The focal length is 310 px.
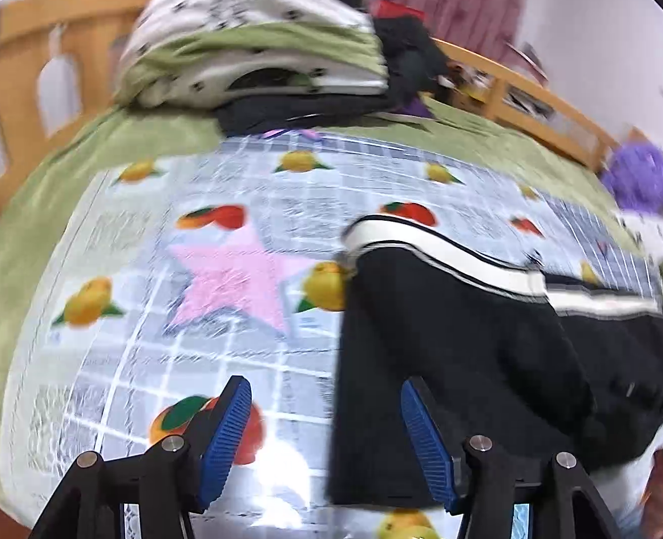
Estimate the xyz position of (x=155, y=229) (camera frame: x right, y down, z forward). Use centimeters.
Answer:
(-20.2, -5.1, 31.8)

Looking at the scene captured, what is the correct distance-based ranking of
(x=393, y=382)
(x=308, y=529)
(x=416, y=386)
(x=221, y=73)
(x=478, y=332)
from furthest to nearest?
(x=221, y=73) > (x=478, y=332) > (x=393, y=382) > (x=308, y=529) > (x=416, y=386)

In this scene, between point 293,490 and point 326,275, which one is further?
point 326,275

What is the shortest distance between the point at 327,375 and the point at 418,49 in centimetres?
84.2

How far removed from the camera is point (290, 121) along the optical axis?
565mm

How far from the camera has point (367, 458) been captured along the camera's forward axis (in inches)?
7.03

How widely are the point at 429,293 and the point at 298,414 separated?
0.145m

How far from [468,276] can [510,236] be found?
0.231 meters

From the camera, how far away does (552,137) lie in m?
1.004

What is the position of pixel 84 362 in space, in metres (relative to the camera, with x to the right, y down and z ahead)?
(-0.209, 0.072, 0.192)

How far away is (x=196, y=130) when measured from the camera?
1.739 ft

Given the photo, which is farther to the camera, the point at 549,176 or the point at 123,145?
the point at 549,176

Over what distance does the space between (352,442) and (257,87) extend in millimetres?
632

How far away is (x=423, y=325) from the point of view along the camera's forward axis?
23.5 cm

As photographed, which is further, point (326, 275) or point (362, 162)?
point (362, 162)

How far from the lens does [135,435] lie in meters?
0.166

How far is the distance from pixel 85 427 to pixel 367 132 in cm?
67.3

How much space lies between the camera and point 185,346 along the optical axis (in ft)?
0.742

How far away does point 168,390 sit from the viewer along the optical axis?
196 mm

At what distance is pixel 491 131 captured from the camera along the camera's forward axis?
0.884 m

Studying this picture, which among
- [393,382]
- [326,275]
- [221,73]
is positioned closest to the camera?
[393,382]

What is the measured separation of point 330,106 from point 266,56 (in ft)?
0.561

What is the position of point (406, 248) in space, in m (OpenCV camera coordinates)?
(0.067, -0.020, 0.274)
